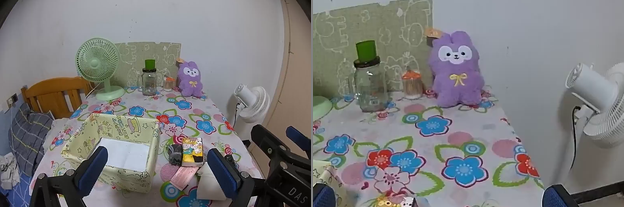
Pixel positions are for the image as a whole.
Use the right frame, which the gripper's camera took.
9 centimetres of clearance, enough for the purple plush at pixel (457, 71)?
no
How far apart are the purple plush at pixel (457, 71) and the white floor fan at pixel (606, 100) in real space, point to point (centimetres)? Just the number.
45.9
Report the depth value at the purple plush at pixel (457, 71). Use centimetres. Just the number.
64.1
